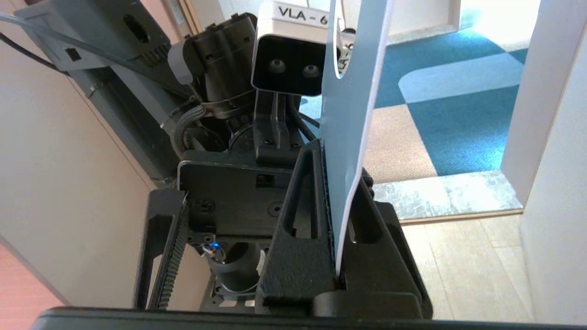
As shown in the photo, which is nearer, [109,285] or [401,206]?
[109,285]

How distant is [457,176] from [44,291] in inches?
55.46

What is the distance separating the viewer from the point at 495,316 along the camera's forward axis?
2.832 feet

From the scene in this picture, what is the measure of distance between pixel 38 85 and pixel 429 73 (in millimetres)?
2164

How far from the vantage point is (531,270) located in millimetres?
897

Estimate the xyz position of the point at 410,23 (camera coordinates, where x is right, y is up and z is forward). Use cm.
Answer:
(104.5, 128.9, 263.3)

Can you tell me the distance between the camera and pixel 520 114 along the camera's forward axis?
1.03 meters

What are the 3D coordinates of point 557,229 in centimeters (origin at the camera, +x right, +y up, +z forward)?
(66.4, -15.7, 73.4)

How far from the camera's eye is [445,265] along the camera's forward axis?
1009 millimetres

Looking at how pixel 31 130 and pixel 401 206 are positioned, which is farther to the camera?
pixel 401 206

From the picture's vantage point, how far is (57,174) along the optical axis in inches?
23.22

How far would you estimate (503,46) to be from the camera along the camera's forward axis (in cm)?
208.0

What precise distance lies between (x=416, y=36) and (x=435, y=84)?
0.94 meters

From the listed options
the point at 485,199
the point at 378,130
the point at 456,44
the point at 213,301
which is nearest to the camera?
the point at 213,301

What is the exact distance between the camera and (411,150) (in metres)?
1.50

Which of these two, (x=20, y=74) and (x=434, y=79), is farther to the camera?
(x=434, y=79)

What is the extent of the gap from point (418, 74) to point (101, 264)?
2.16 meters

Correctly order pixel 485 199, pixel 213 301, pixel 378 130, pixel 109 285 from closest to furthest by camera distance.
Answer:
1. pixel 213 301
2. pixel 109 285
3. pixel 485 199
4. pixel 378 130

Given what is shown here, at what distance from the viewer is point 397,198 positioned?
1.27m

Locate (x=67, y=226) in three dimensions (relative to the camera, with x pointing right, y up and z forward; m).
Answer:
(-0.464, -0.122, 0.604)

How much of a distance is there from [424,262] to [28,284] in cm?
108.5

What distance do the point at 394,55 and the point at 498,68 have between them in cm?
81.2

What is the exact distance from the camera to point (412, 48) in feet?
8.14
